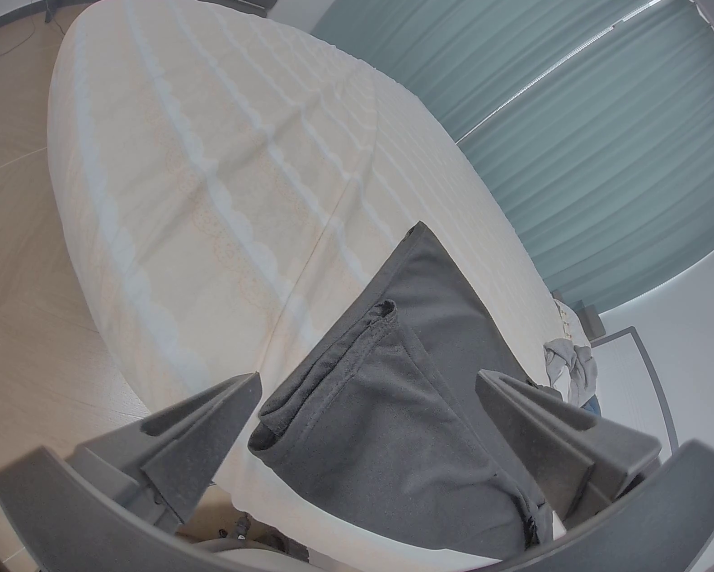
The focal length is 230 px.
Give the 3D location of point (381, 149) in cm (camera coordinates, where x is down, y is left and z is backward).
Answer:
(-22.7, -4.0, -35.1)

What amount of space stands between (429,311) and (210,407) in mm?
220

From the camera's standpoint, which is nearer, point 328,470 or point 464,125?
point 328,470

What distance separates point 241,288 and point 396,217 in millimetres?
214

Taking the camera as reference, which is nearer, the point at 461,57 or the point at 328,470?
the point at 328,470

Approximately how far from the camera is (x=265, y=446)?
0.110m

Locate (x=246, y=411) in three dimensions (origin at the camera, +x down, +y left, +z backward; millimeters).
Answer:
(53, 46, -88)

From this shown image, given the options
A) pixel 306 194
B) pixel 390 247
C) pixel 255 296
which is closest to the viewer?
pixel 255 296

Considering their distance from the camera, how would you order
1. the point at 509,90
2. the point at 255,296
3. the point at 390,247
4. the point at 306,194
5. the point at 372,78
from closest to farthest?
the point at 255,296 → the point at 306,194 → the point at 390,247 → the point at 372,78 → the point at 509,90

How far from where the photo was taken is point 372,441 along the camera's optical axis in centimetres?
14.6

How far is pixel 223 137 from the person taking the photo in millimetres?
160

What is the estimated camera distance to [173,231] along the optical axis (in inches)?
4.71

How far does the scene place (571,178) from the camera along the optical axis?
3.430 feet

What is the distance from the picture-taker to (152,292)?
0.348 ft

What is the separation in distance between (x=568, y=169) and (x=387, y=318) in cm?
171.5

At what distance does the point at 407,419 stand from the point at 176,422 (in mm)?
160

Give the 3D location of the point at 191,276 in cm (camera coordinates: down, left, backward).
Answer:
(-0.4, 9.7, -12.1)

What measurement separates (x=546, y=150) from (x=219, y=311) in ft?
5.850

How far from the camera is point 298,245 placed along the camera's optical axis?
0.178 metres

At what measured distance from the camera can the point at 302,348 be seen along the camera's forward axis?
14.9 cm

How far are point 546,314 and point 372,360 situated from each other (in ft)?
3.261

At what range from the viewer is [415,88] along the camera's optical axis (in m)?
1.271
